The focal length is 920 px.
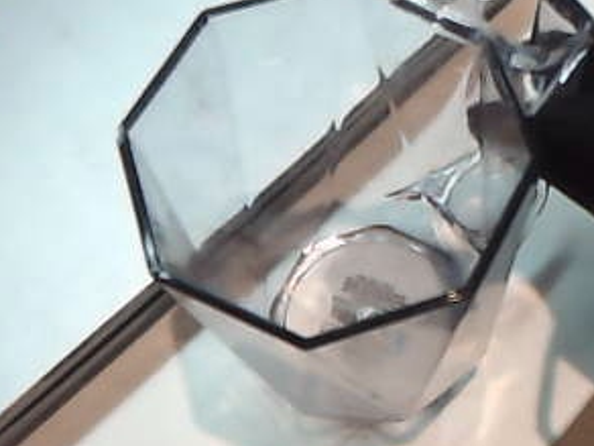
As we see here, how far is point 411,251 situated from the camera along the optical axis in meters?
0.253

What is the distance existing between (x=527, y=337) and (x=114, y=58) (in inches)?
5.91

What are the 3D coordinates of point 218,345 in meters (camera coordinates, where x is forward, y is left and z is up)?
(0.275, 0.023, -0.036)

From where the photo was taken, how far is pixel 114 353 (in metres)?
0.275

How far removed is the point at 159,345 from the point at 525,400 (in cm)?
10.7

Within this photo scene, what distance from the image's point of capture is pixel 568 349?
0.258 m

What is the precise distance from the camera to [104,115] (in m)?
0.290

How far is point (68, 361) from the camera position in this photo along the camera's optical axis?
0.858ft

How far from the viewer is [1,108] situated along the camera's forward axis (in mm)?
295

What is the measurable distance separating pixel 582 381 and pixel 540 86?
91 mm

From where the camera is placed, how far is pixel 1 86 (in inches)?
11.73

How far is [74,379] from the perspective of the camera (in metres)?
0.269

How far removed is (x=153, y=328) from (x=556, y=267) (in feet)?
0.395

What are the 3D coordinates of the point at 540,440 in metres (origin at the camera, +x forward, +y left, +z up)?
(0.249, -0.067, -0.061)

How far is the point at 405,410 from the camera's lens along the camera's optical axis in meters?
0.244

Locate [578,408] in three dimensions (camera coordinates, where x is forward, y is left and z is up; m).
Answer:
(0.251, -0.079, -0.052)
